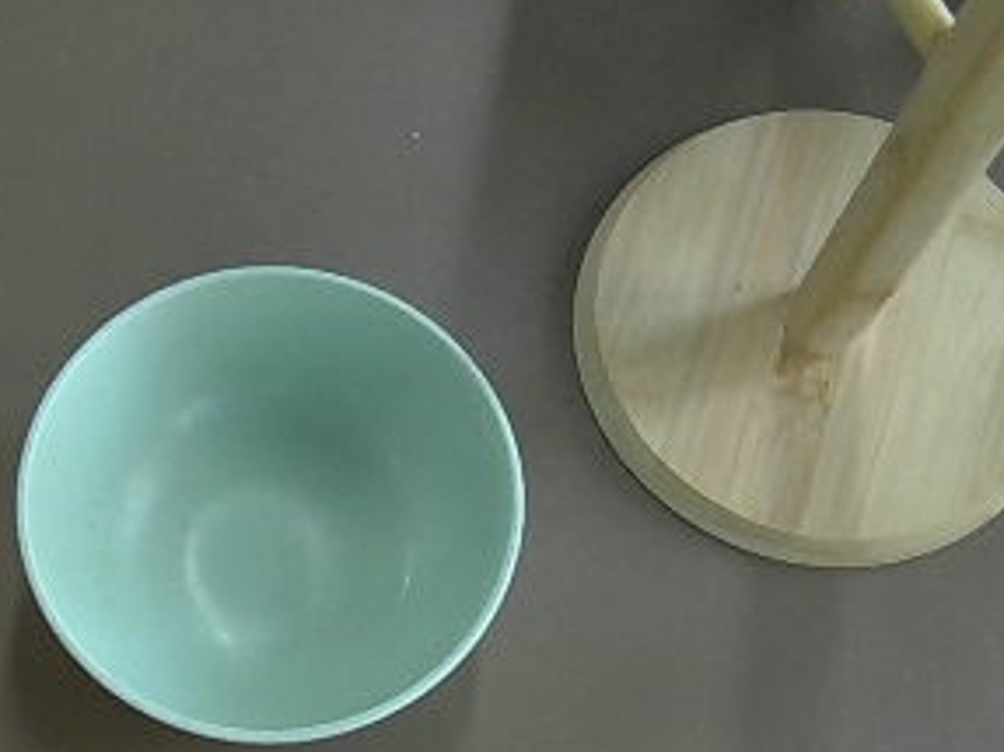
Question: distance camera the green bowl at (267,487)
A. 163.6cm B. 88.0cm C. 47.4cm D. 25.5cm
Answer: C

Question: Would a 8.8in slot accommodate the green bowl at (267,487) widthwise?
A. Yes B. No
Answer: A

